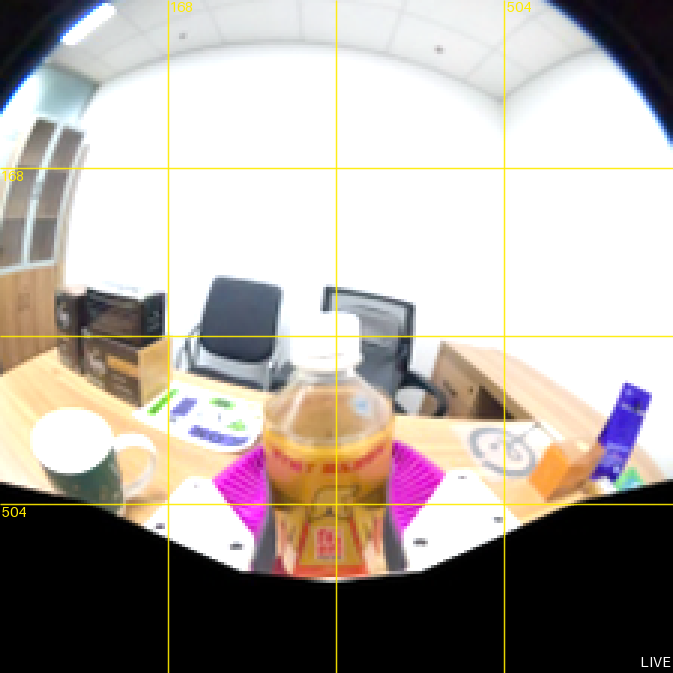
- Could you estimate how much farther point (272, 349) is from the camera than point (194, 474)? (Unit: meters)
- It's 1.05 m farther away.
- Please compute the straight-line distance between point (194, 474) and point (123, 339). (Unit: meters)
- roughly 0.21 m
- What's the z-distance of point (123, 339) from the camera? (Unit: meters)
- About 0.32 m from the camera.
